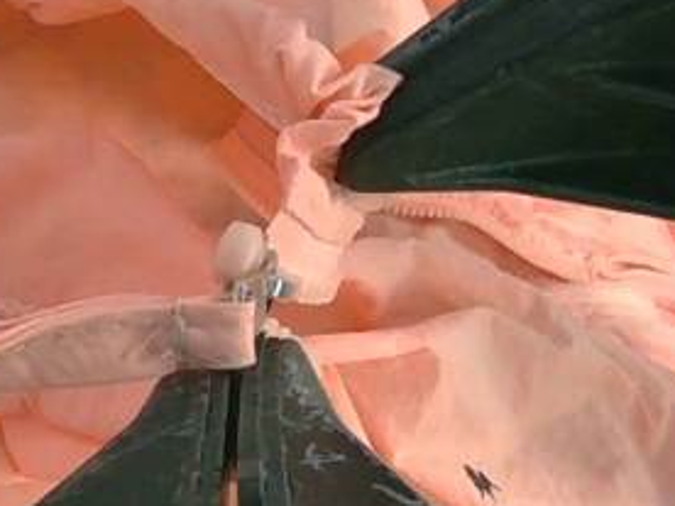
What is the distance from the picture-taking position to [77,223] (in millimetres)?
215

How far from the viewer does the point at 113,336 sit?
4.93 inches

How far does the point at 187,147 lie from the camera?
26.8 cm

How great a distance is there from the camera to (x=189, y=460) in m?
0.095

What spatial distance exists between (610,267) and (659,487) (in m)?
0.113

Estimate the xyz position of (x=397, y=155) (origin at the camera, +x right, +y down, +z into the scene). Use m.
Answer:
(0.009, -0.015, 0.163)

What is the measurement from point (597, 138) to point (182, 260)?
89mm

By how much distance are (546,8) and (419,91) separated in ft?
0.072

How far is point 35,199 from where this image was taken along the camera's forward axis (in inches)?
8.35

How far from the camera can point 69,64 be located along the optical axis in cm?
26.0

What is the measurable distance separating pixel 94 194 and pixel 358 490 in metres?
0.144

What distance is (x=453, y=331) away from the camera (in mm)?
302

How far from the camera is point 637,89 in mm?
165

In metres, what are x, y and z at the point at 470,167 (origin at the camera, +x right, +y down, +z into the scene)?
(0.021, -0.014, 0.172)

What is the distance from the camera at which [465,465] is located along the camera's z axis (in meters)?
0.309

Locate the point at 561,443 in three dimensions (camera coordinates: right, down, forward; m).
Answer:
(0.074, 0.063, 0.358)
